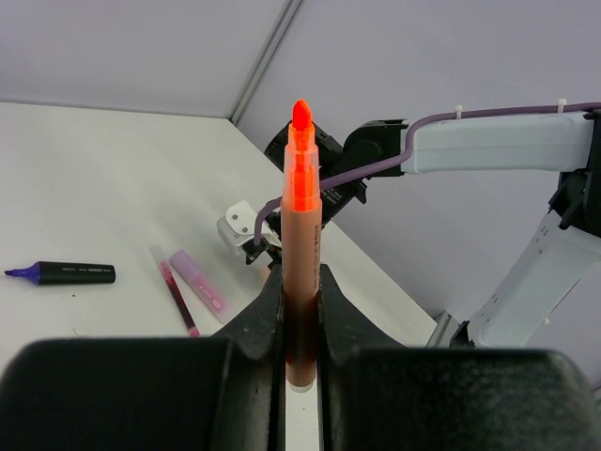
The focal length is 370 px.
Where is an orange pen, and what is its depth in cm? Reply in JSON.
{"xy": [301, 199], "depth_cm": 9.9}
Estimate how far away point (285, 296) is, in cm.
11.5
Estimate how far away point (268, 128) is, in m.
0.99
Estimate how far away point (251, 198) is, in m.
0.72
